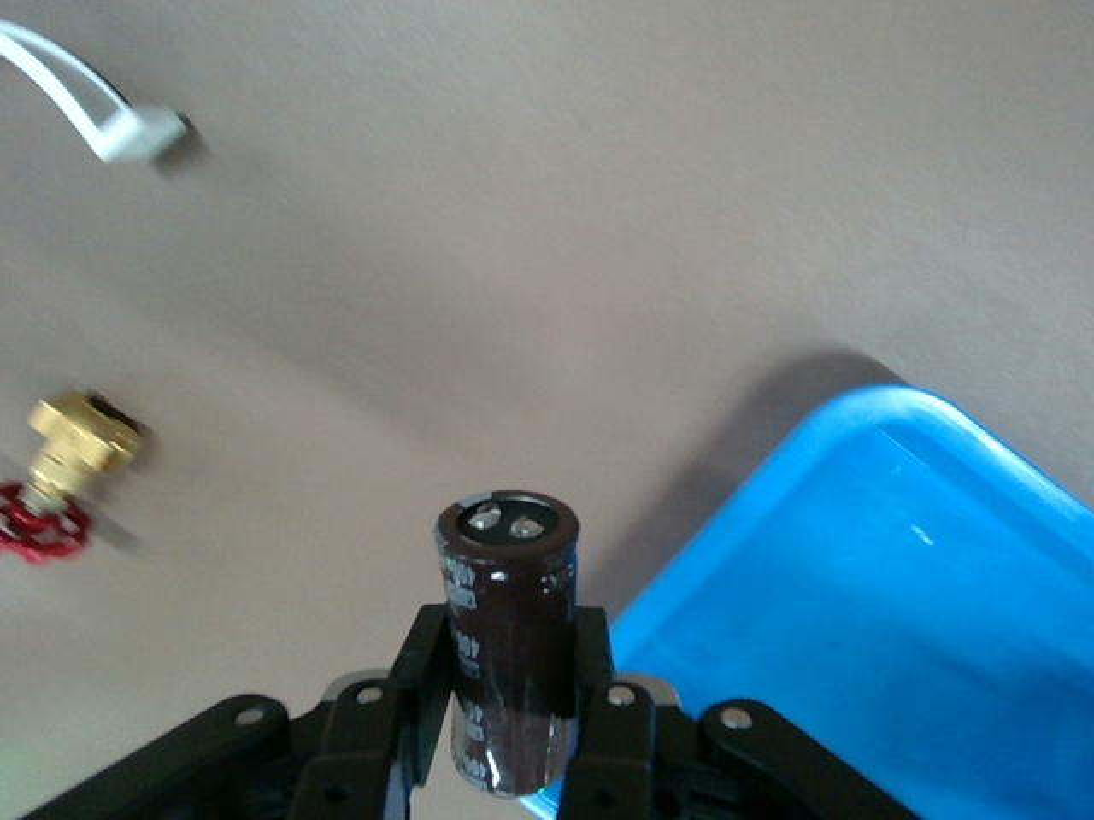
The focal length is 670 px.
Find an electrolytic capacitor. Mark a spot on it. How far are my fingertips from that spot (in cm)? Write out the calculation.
Where the fingertips would meet: pixel (510, 667), depth ≈ 16.4 cm
Electrolytic capacitor: pixel (506, 545), depth ≈ 12.9 cm
Forward = object depth - fingertip depth = 12.9 - 16.4 = -3.5 cm
Right of the fingertips ≈ 0.1 cm
Down from the fingertips ≈ -3.7 cm
Straight-line distance = √(forward² + right² + down²) = √((-3.5)² + 0.1² + (-3.7)²) = 5.1 cm
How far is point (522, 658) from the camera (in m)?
0.13
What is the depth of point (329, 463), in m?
0.31
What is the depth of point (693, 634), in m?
0.31
